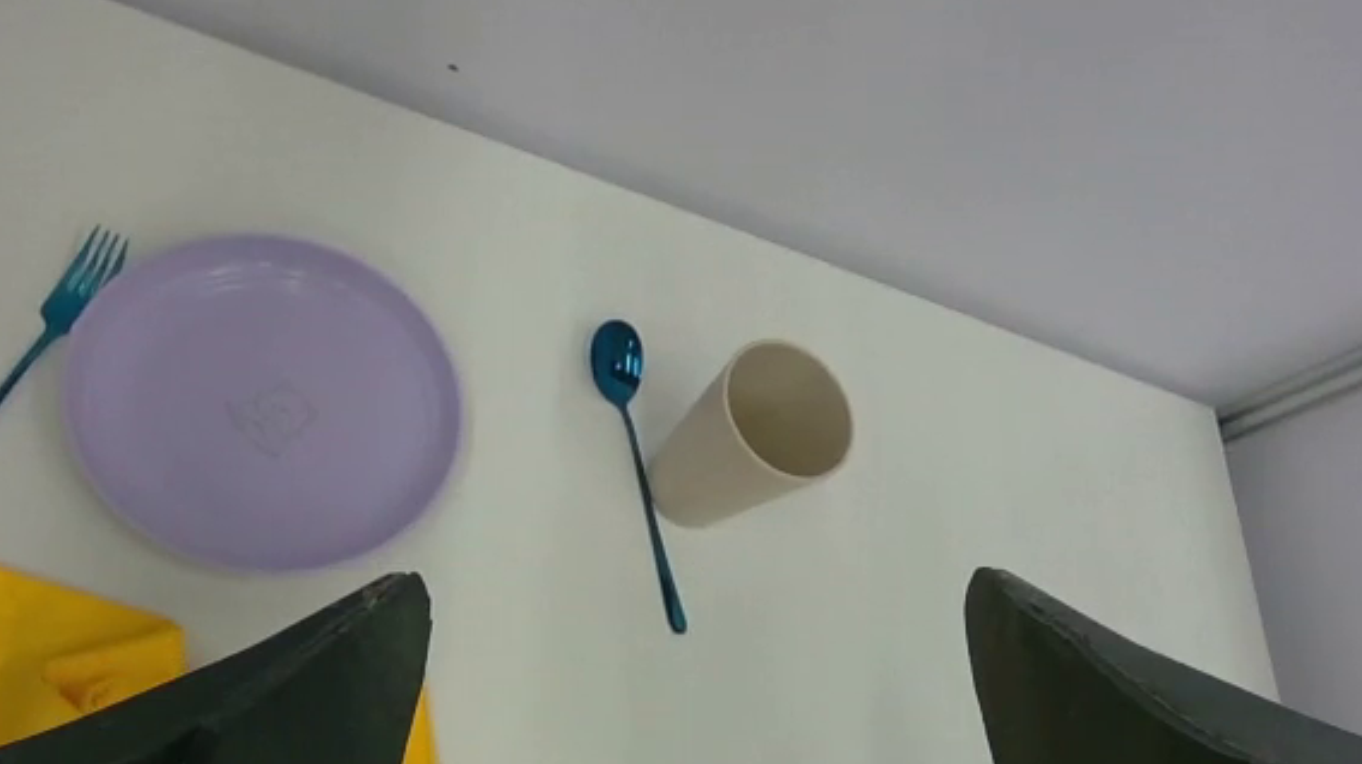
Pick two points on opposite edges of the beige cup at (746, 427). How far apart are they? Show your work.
Actual size ≈ 13.0 cm
Opposite edges: (652, 465), (841, 390)
Size in pixels = √((841 − 652)² + (465 − 390)²) = 203 px
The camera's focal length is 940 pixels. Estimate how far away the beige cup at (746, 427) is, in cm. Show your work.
Distance = focal length × actual size / size in pixels = 940 × 13.0 / 203 = 60.2 cm
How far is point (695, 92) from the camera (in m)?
0.62
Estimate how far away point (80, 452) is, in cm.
46.0
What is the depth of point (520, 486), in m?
0.58
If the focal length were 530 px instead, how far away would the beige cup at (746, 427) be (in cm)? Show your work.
Distance = focal length × actual size / size in pixels = 530 × 13.0 / 203 = 33.9 cm
